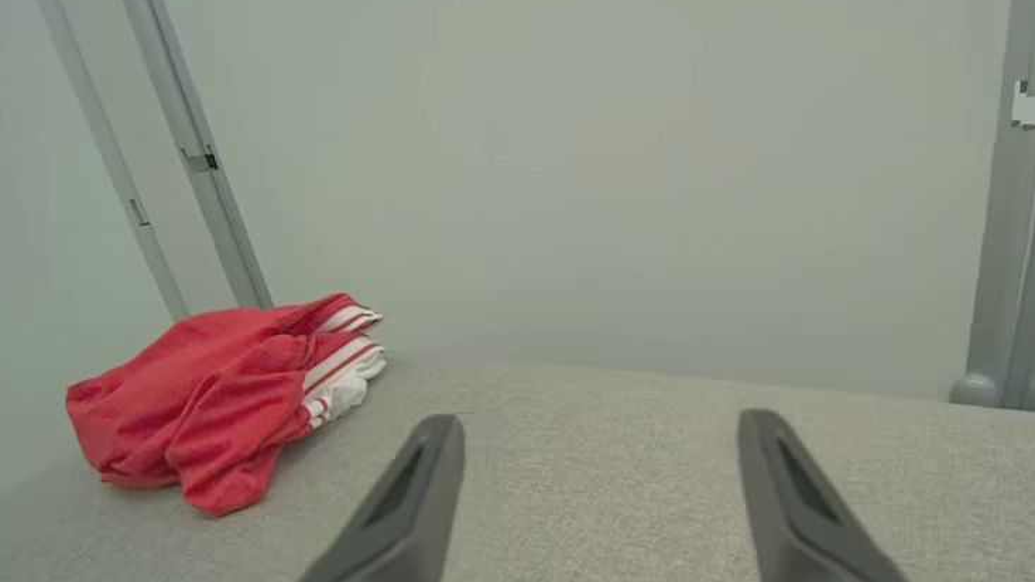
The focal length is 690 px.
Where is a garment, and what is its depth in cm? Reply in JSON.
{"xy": [253, 375], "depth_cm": 40.8}
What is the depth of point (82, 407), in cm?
40.8
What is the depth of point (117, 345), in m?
0.888
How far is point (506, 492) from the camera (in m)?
0.365
